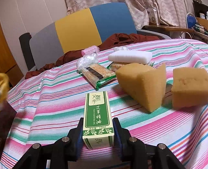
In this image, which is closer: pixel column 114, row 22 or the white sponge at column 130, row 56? the white sponge at column 130, row 56
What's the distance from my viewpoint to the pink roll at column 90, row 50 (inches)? It's 14.9 inches away.
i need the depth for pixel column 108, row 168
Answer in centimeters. Its depth is about 7.6 centimeters.
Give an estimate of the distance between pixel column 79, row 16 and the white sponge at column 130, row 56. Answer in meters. I'd say 0.880 meters.
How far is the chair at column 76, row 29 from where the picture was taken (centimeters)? It's about 81.5 centimeters away.
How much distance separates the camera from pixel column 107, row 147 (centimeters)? It's 9.7 centimeters away.
